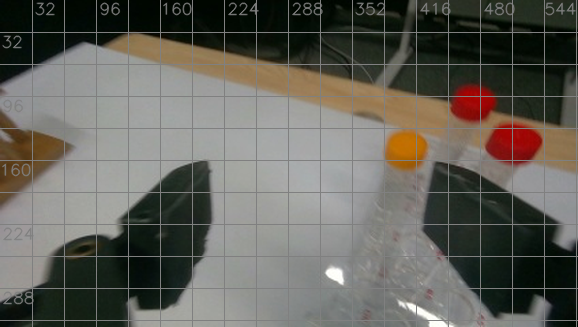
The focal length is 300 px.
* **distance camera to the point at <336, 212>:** 269 millimeters
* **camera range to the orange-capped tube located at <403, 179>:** 162 millimeters
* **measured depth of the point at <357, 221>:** 261 millimeters
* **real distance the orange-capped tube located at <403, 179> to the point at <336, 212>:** 115 millimeters
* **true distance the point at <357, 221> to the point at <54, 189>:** 316 millimeters
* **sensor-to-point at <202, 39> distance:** 1533 millimeters
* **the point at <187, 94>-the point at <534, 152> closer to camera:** The point at <534, 152>
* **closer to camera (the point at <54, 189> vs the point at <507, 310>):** The point at <507, 310>
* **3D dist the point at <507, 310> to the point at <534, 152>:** 109 millimeters
